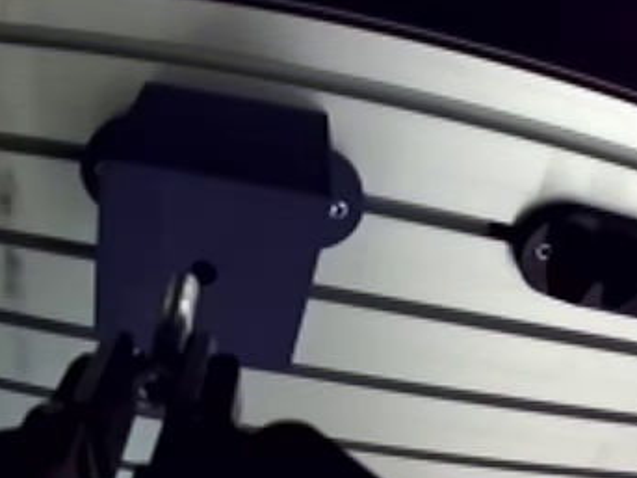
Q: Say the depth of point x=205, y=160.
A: Close to 22.9 cm.
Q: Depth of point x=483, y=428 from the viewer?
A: That's 38.0 cm.
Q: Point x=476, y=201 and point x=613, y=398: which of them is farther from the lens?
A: It's point x=613, y=398.
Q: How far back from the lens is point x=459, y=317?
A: Maybe 34.2 cm.
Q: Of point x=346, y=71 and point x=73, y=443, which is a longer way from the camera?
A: I think point x=346, y=71.
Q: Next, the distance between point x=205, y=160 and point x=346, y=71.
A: Straight line: 7.7 cm.
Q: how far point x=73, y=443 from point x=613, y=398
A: roughly 32.7 cm
